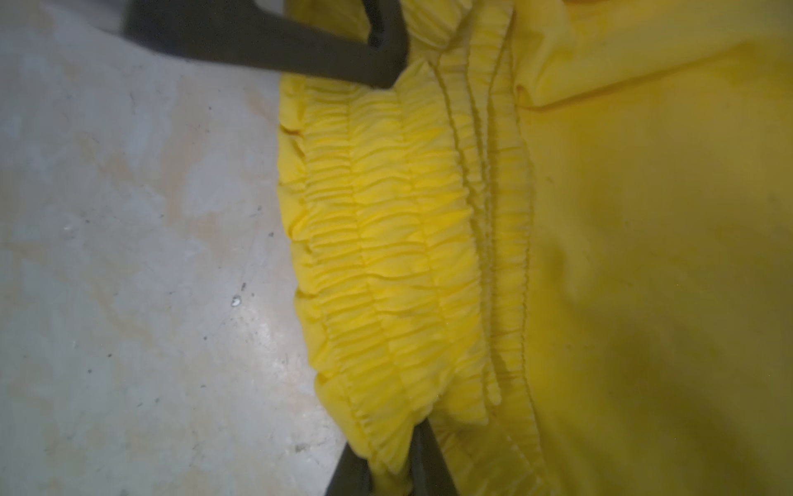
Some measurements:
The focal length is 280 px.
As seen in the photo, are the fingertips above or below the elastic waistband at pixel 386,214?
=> below
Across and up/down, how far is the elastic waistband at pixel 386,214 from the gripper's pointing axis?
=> 0.7 centimeters left, then 6.3 centimeters up
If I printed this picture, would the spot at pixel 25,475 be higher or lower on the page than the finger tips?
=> lower
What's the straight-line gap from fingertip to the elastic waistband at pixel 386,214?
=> around 6.5 centimeters
